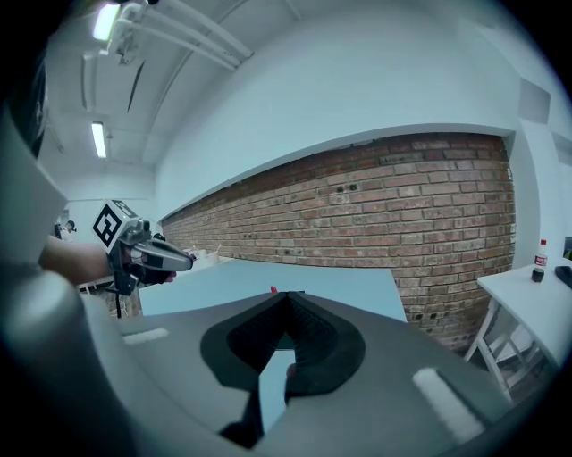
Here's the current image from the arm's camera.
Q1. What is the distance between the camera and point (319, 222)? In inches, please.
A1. 29.7 in

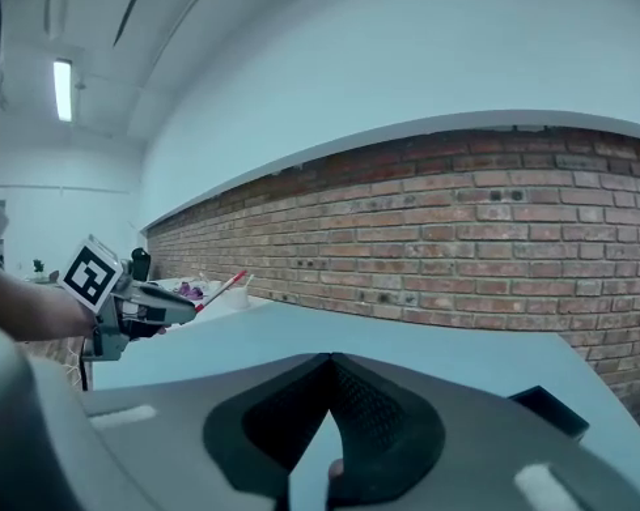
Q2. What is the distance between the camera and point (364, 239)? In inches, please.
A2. 28.6 in

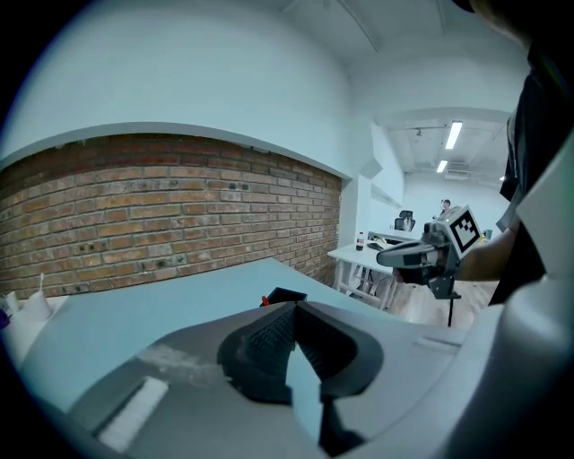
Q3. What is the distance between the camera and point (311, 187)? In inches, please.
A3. 40.6 in

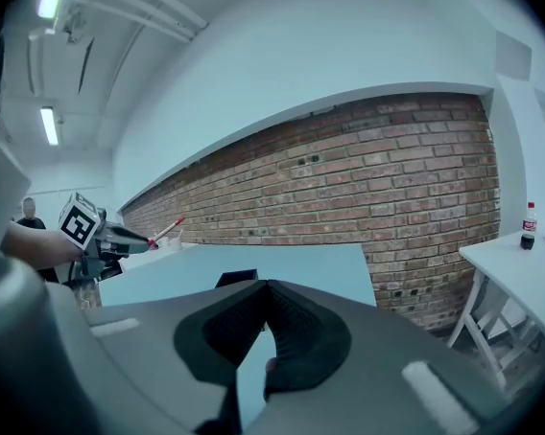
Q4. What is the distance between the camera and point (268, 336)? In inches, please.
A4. 9.9 in

